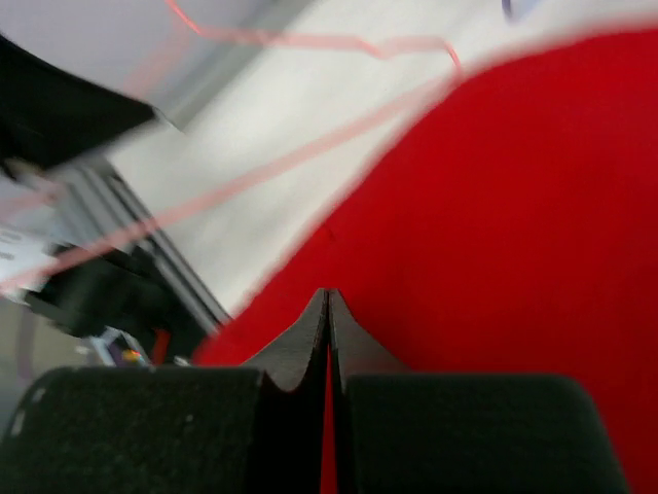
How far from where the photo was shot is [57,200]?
632mm

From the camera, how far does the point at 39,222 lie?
626 millimetres

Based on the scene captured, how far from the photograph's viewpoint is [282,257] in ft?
1.56

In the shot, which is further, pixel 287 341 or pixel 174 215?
pixel 174 215

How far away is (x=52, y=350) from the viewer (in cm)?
51.4

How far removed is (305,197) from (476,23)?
0.33 m

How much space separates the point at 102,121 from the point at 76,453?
0.919 feet

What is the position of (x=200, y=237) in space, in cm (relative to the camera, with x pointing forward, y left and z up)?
(52.5, 17.3, 1.6)

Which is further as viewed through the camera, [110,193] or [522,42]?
[110,193]

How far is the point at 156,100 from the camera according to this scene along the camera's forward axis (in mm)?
648

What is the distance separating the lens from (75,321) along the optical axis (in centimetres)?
35.8

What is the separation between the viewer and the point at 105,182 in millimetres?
624

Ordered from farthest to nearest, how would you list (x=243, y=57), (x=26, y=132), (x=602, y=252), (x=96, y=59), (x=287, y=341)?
(x=243, y=57) > (x=96, y=59) > (x=26, y=132) > (x=602, y=252) > (x=287, y=341)

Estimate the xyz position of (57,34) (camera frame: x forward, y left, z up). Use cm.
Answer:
(50.4, 35.1, 27.3)

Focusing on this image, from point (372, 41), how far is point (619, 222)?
0.49m

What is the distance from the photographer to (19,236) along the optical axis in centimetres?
36.1

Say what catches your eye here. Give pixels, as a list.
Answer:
- red trousers [514, 206]

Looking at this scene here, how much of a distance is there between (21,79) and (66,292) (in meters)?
0.20
